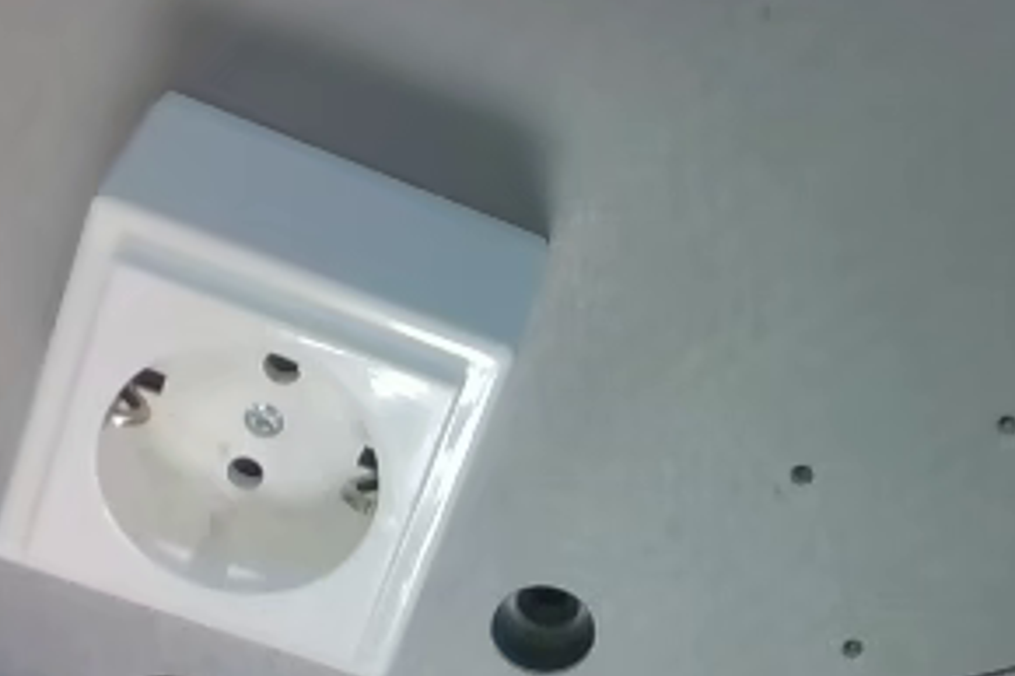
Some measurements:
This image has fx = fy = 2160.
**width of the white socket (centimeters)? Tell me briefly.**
The white socket is approximately 5.8 cm in width.

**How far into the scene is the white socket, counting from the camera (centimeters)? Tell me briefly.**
Along the camera's viewing axis, the white socket is 29.7 cm out.

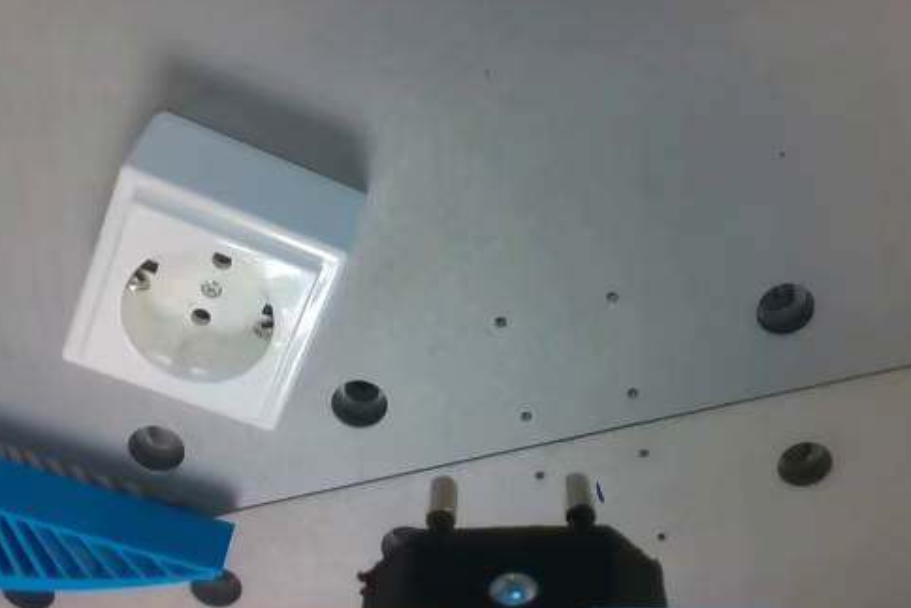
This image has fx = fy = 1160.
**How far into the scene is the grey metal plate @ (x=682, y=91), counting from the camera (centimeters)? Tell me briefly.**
Along the camera's viewing axis, the grey metal plate @ (x=682, y=91) is 32.9 cm out.

